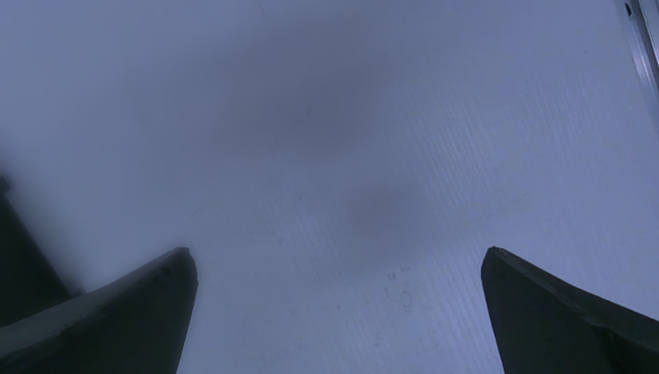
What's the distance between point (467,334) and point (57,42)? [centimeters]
around 32.1 centimetres

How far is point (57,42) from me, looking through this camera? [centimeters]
around 31.4 centimetres

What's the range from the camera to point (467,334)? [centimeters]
around 31.8 centimetres

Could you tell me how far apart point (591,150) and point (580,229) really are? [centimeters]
around 5.0 centimetres

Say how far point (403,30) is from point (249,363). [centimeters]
around 23.8 centimetres

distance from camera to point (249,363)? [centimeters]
around 33.2 centimetres

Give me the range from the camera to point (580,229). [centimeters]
around 30.4 centimetres

